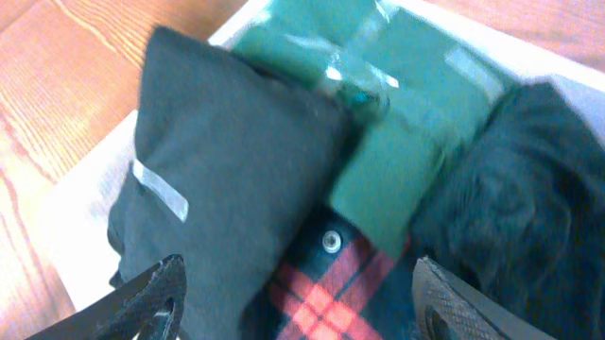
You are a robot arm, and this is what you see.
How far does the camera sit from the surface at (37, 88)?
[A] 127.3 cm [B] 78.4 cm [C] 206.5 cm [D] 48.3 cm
D
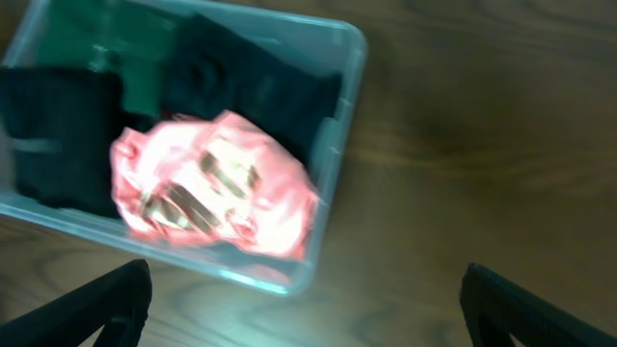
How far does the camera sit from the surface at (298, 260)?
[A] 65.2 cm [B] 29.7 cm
B
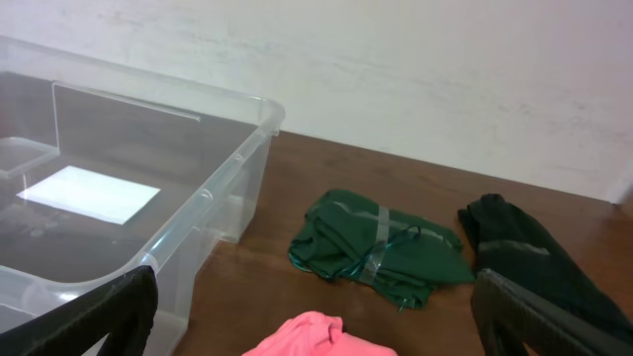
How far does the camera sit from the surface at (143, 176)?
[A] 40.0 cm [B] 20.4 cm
A
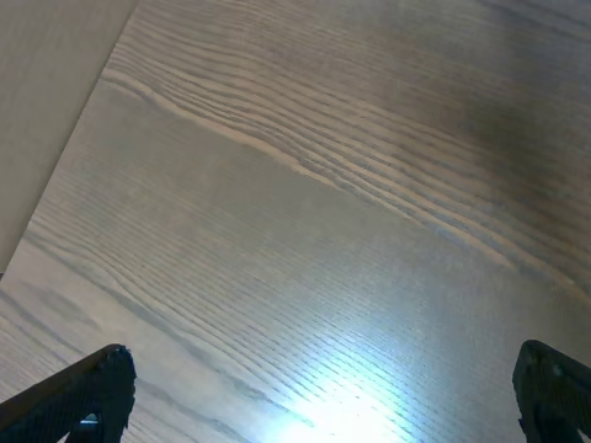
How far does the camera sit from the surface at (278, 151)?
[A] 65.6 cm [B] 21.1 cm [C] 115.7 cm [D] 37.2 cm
D
